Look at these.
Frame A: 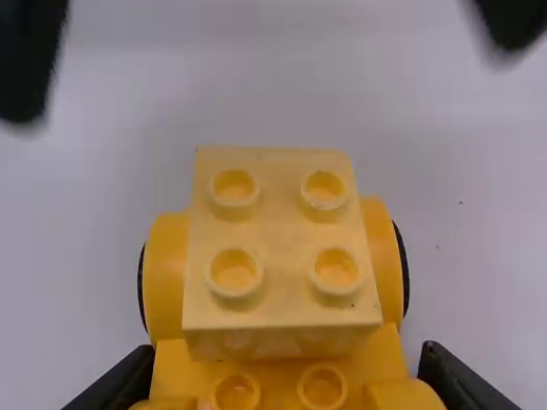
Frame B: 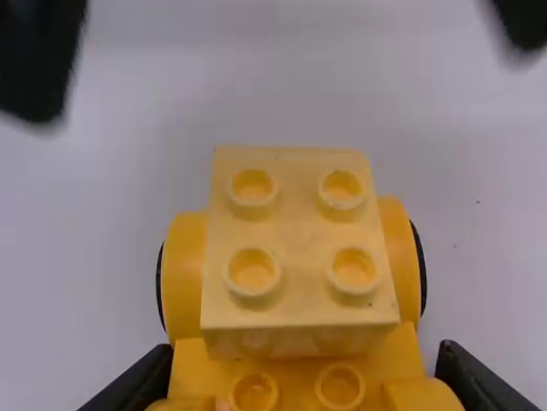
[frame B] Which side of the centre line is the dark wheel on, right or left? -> left
